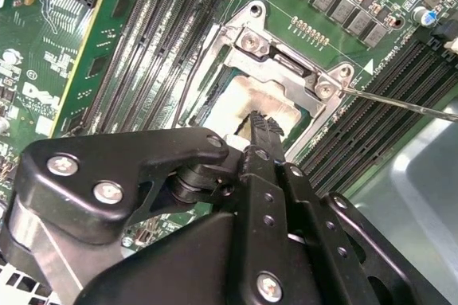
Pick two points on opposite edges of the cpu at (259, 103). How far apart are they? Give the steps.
Real size ≈ 4.2 cm
Endpoints: (214, 105), (293, 103)
Size in the image = √((293 - 214)² + (105 - 103)²) = 79 px
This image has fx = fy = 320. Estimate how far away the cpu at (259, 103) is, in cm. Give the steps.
Distance = focal length × real size / size in the image = 320 × 4.2 / 79 = 17.0 cm
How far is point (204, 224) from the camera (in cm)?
8.0
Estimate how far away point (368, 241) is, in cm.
10.5
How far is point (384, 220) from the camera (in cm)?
18.1
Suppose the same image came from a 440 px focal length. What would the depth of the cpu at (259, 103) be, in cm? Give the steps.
Distance = focal length × real size / size in the image = 440 × 4.2 / 79 = 23.4 cm
